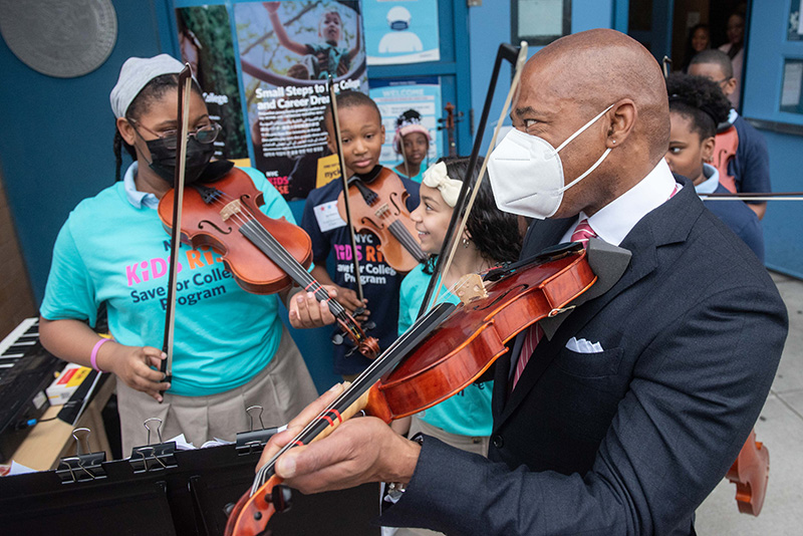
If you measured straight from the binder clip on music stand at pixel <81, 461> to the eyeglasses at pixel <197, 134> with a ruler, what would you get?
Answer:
About 2.0 ft.
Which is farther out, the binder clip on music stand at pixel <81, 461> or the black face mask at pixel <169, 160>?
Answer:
The black face mask.
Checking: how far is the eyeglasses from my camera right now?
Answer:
About 4.5 ft.
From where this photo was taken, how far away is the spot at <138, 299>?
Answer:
About 4.6 ft.
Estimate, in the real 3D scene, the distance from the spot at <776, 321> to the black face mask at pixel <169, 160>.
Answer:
About 3.3 ft.
